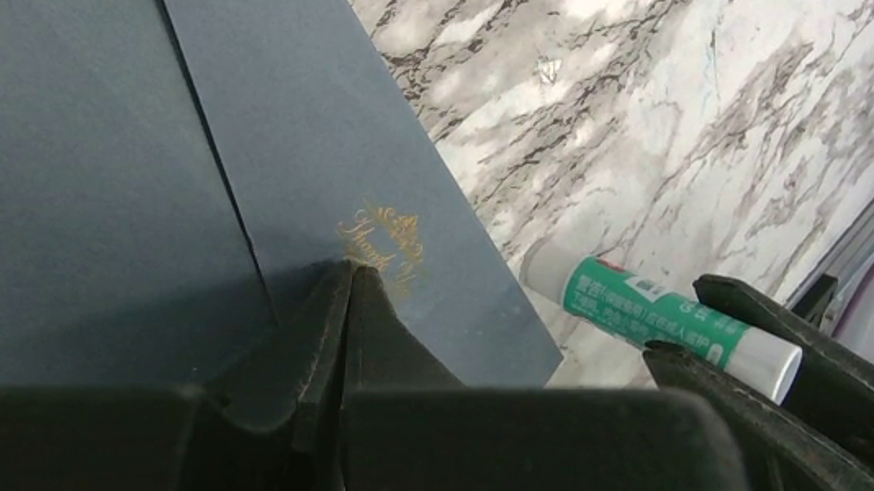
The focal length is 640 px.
Input: Out of the small white cap at 763,362 and the green-and-white glue stick, which one is the farther away?
Output: The green-and-white glue stick
